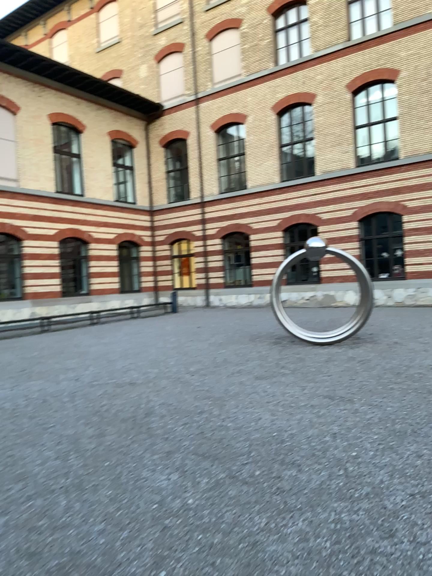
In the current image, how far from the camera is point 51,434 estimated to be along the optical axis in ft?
15.6

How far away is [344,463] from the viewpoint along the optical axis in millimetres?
3689

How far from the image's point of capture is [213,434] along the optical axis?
4.53 metres

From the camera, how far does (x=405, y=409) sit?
15.6ft

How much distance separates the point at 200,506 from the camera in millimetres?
3166

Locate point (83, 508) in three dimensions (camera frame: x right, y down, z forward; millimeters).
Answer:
(-882, 1519, 3215)

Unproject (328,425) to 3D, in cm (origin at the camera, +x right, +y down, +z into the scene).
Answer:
(108, 137, 457)

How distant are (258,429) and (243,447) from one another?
46cm

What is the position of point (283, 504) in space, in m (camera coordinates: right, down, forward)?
(0.45, 1.45, 3.14)

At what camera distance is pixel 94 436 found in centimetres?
462

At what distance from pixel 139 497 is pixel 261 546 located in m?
1.02

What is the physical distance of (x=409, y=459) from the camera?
144 inches

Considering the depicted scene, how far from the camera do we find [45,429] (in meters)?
4.89

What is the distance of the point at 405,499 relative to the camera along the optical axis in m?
3.07
